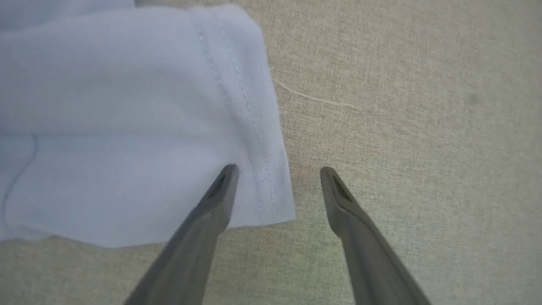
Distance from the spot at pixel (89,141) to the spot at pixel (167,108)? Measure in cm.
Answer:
Just about 4cm.
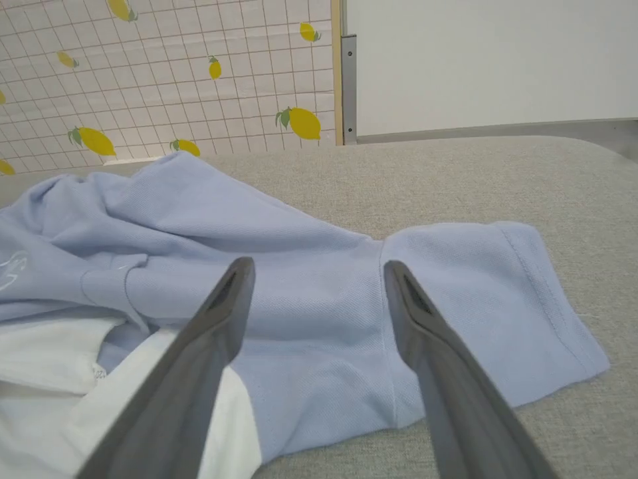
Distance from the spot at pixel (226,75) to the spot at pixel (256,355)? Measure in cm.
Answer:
Just about 79cm.
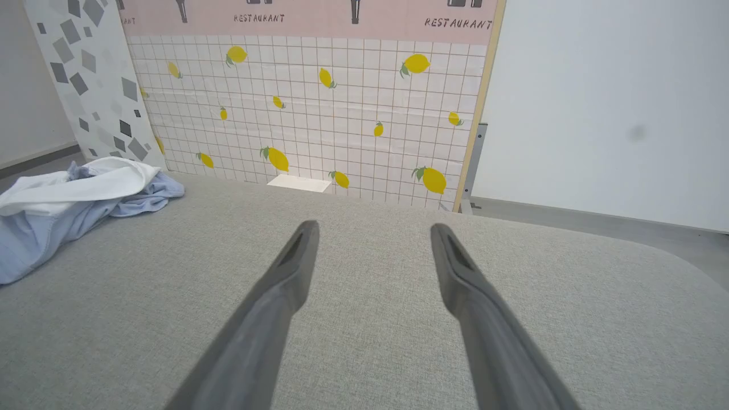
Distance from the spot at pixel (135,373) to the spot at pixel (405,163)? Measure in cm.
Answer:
Just about 85cm.
